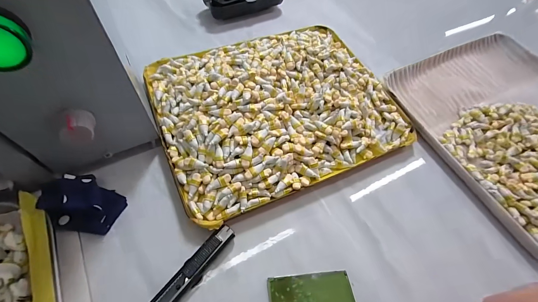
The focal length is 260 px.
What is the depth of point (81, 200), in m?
0.200
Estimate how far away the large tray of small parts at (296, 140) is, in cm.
27.4
